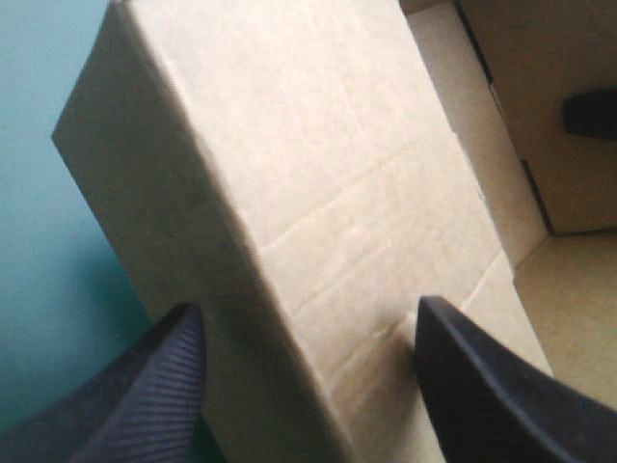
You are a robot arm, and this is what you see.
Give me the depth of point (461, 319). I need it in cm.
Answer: about 10.1 cm
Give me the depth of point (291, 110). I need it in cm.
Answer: about 11.7 cm
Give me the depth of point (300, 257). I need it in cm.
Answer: about 10.7 cm
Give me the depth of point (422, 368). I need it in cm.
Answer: about 11.2 cm
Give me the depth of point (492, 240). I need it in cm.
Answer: about 18.6 cm
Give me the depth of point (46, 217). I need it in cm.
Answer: about 27.6 cm
